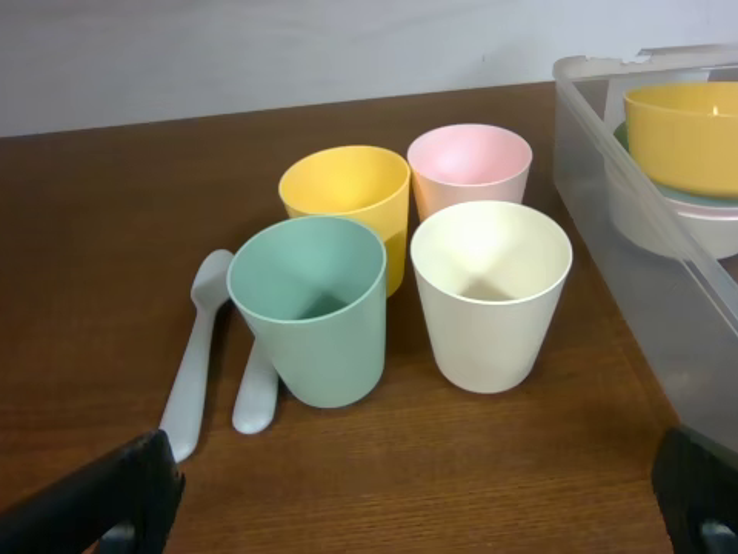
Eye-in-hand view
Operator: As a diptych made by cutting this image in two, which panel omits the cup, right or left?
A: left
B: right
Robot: A: left
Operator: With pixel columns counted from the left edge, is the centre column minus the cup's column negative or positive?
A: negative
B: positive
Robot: A: negative
